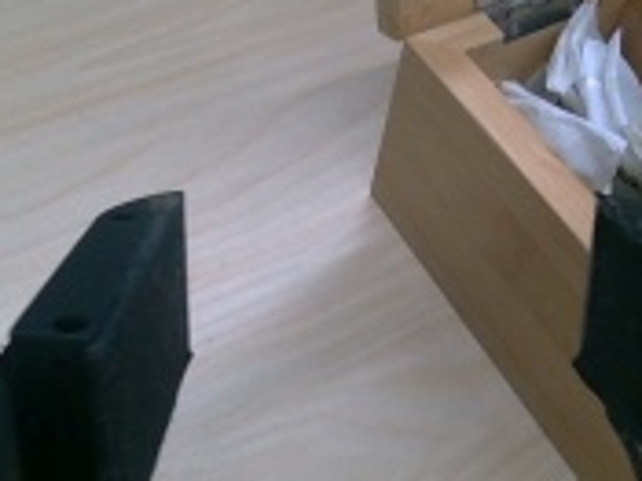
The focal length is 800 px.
Along the viewing direction, how far away is point <365, 45>, in centimeters? Tell me briefly.
Estimated at 32.9 cm.

What is the distance between the camera and point <544, 251>, in centimeters? Tell me briefly.
20.6 cm.

Between point <258, 5> and point <111, 446>, what's closest to the camera? Tell me briefly.
I'd say point <111, 446>.

